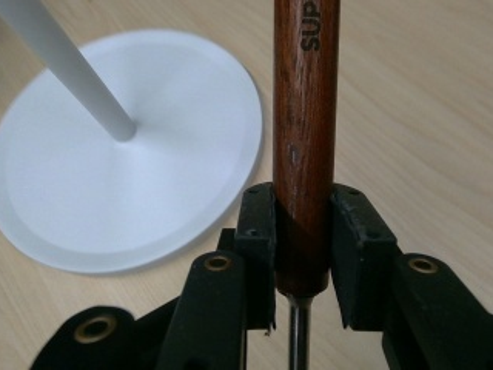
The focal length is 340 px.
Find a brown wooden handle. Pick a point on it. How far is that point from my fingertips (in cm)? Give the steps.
Where the fingertips would meet: pixel (294, 204), depth: about 11.2 cm
Brown wooden handle: pixel (305, 19), depth: about 7.4 cm
Ahead = object depth - fingertip depth = 7.4 - 11.2 = -3.8 cm
Right of the fingertips: about 0.0 cm
Down from the fingertips: about -4.3 cm
Distance = sqrt(ahead^2 + right^2 + down^2) = sqrt((-3.8)^2 + 0.0^2 + (-4.3)^2) = 5.7 cm
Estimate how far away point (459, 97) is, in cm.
24.9
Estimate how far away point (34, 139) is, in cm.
25.7
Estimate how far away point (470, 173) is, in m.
0.225
